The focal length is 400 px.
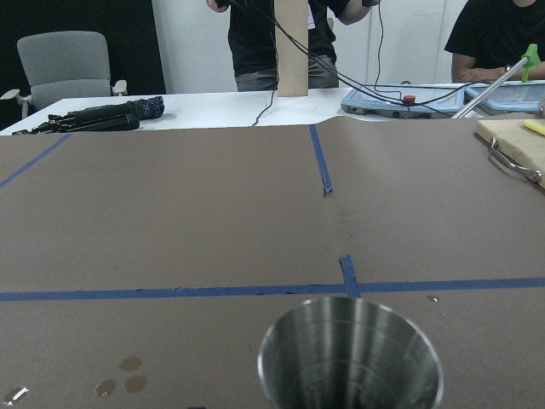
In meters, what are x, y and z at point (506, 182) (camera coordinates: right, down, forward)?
(0.262, -0.027, 0.443)

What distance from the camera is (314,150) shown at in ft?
1.810

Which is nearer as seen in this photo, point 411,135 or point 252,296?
point 252,296

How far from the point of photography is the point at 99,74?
2185 millimetres

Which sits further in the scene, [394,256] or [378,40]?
[378,40]

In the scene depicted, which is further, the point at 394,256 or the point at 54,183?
the point at 54,183

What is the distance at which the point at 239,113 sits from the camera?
1.091 m

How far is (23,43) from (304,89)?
168.5cm

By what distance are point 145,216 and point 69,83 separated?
2.100m

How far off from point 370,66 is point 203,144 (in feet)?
6.915

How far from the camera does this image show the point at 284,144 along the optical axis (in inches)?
22.69

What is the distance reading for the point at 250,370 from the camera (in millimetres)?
245

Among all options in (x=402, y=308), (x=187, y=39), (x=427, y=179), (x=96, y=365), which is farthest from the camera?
(x=187, y=39)

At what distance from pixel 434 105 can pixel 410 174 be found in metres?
0.578

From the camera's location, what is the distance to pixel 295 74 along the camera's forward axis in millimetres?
1194

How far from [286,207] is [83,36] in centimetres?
216.5

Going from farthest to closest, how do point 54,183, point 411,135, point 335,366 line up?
point 411,135 > point 54,183 > point 335,366

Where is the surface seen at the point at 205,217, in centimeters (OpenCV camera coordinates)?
(-6.9, 1.1, 40.5)

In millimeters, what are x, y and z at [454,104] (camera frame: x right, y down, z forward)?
(441, -249, 962)

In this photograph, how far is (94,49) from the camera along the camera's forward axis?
6.989ft

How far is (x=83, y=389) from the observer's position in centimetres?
23.7

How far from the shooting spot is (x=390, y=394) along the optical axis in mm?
130

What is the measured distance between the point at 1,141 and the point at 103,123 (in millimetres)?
315
